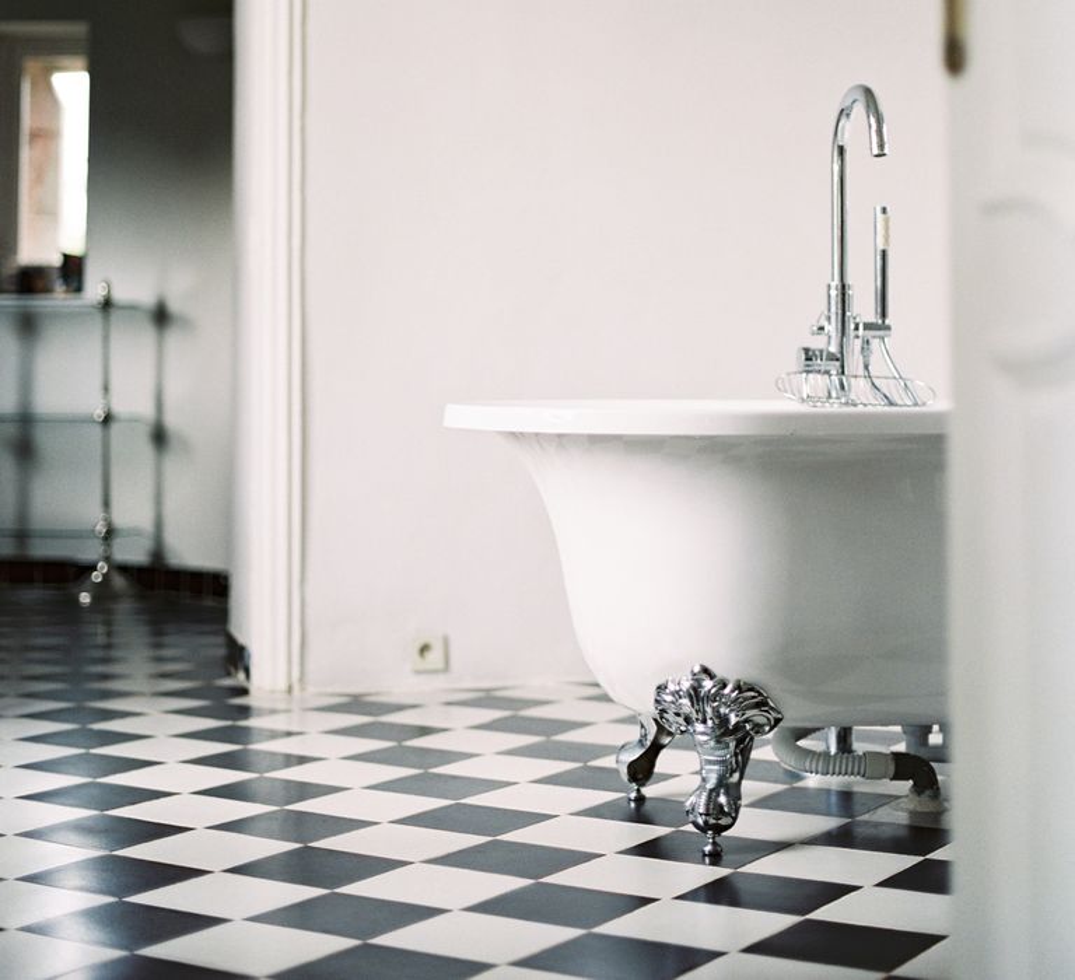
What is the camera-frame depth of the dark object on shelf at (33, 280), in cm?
678.9
